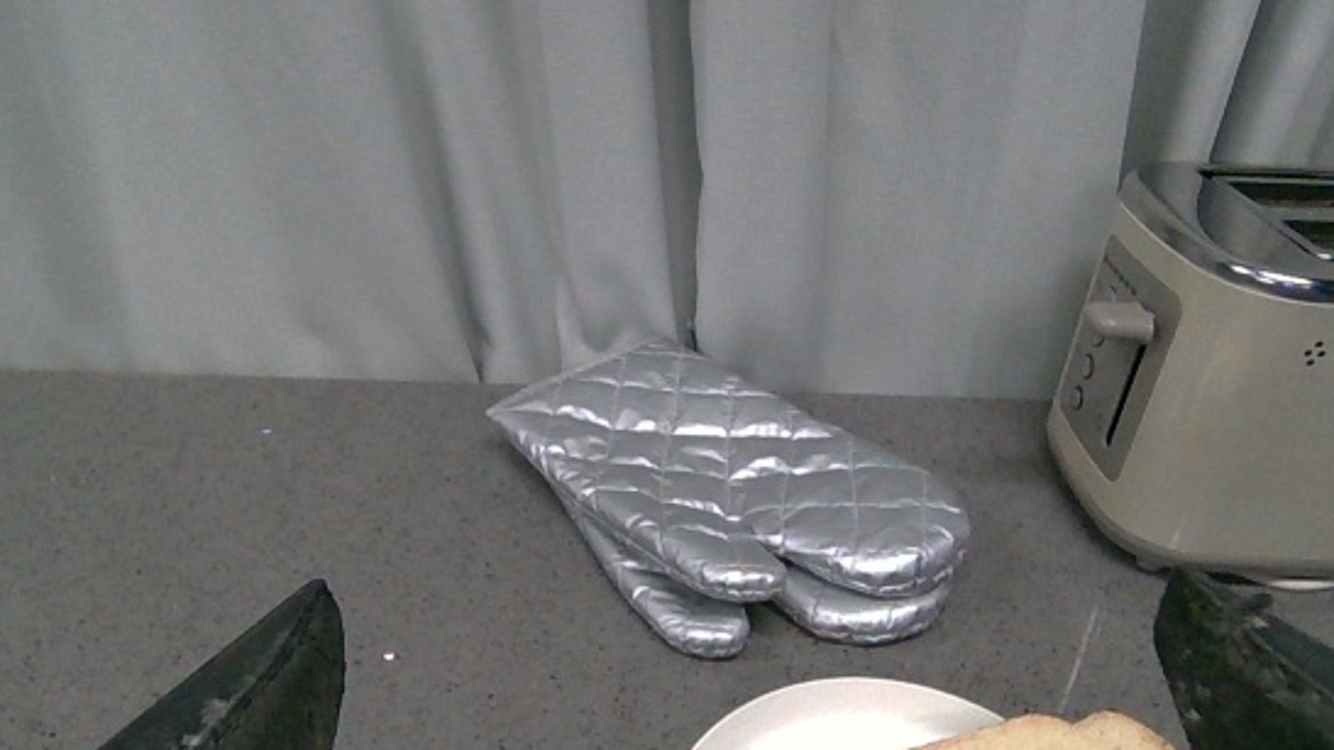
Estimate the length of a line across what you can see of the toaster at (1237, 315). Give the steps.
Physical span ≈ 22.1 cm
Opposite edges: (1237, 169), (1237, 572)
Apparent span = 572 - 169 = 403 px
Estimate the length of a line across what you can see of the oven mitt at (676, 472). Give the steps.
Physical span ≈ 28.0 cm
Opposite edges: (520, 391), (939, 608)
Apparent span = √((939 - 520)² + (608 - 391)²) = 472 px
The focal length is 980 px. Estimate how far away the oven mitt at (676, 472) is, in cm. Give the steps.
Depth = focal length · physical span / apparent span = 980 · 28.0 / 472 = 58.1 cm
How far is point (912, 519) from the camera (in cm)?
49.5
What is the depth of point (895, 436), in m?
0.649
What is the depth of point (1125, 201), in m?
0.518
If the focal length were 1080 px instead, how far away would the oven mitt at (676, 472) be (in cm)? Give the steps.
Depth = focal length · physical span / apparent span = 1080 · 28.0 / 472 = 64.1 cm
